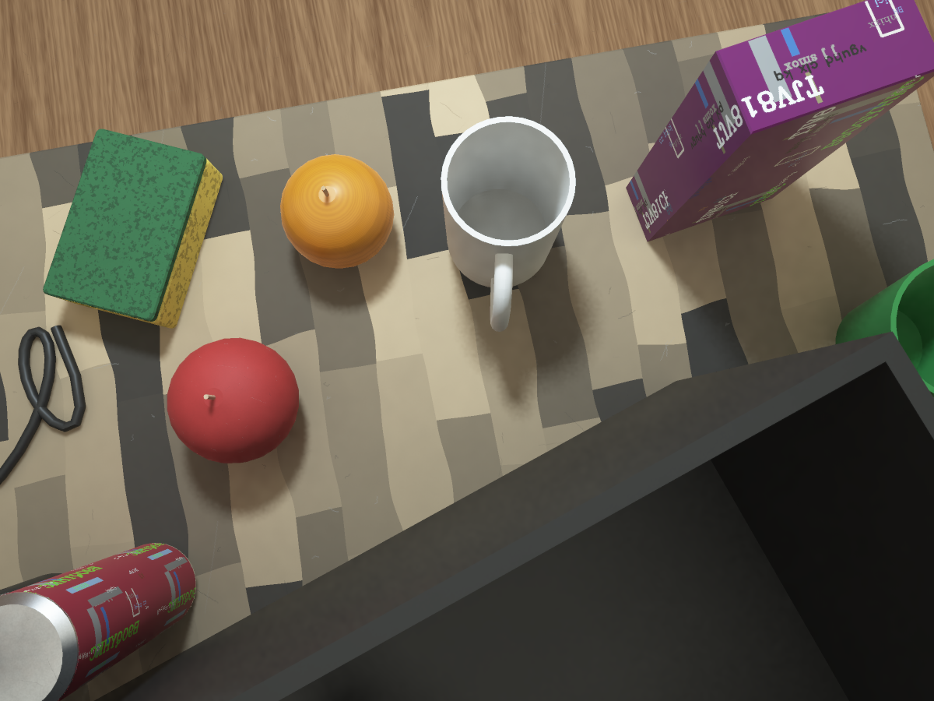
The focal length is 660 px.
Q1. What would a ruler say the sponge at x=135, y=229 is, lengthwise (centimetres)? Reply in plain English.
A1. 11.0 cm, roughly.

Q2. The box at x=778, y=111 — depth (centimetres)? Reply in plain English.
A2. 27.9 cm.

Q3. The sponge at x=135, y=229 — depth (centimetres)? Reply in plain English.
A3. That's 40.6 cm.

